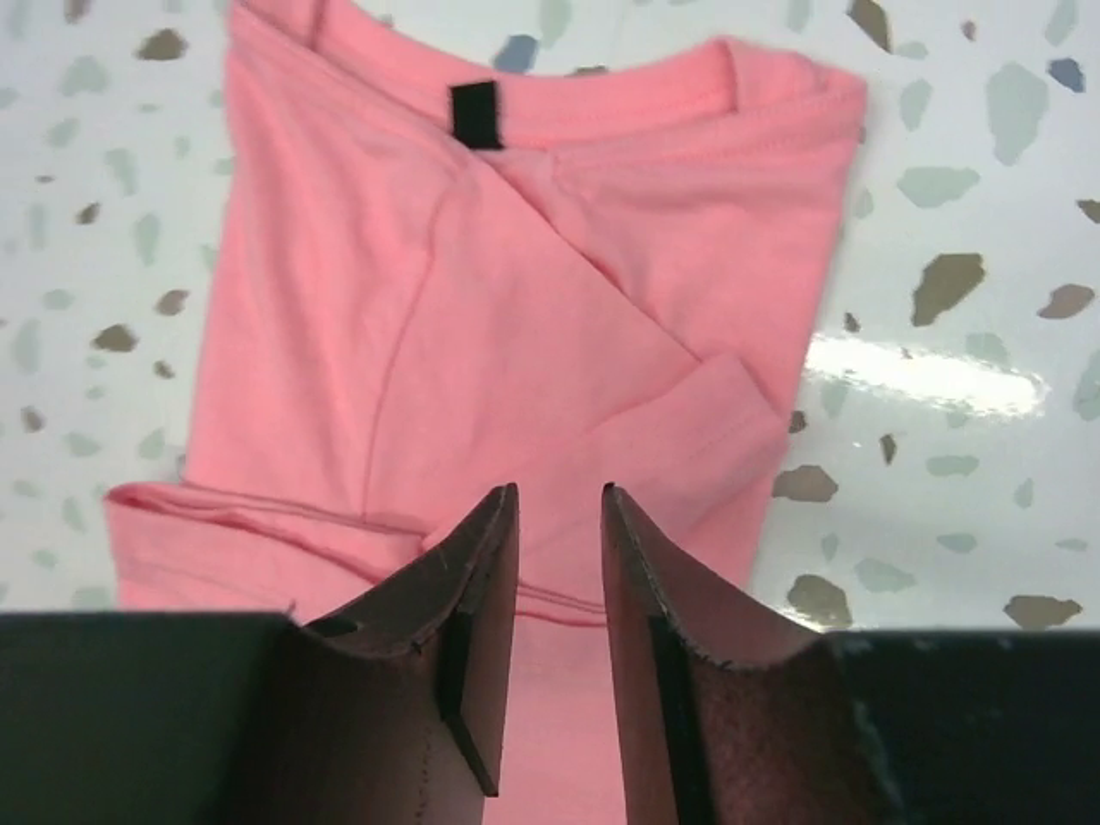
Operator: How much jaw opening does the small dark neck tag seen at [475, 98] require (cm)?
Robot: Around 1.5 cm
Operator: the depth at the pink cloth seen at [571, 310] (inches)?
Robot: Around 8.6 in
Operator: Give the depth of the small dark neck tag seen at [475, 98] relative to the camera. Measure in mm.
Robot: Around 217 mm
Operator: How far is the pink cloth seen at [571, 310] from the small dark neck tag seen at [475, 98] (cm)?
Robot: Around 7.5 cm
